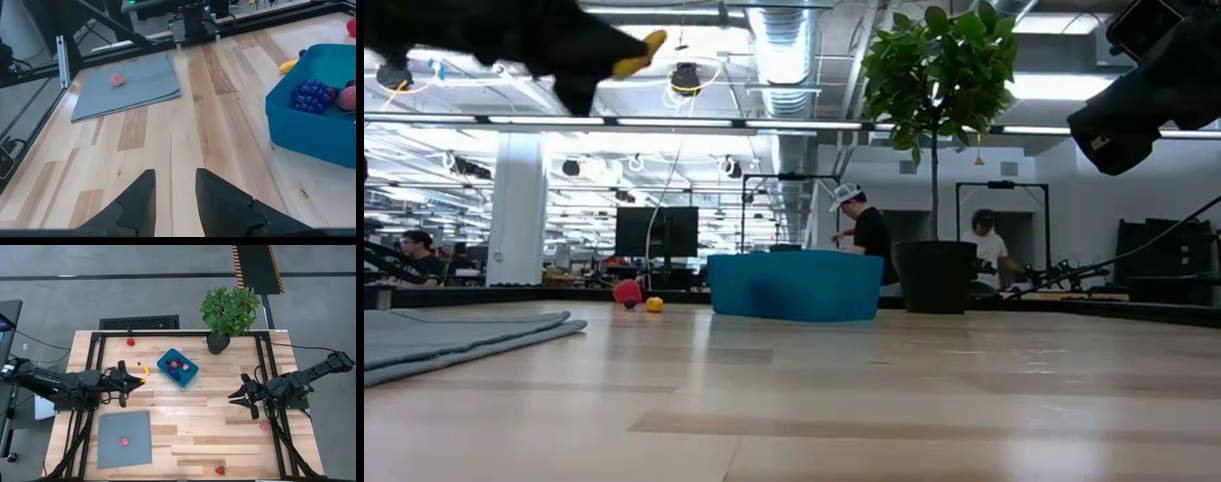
<question>Does the tupperware at pixel [321, 138] lie left or right of the jaws?</question>
<answer>right</answer>
<question>What's the approach-axis offset to the tupperware at pixel [321, 138] from the fingertips in cm?</question>
<answer>15.6</answer>
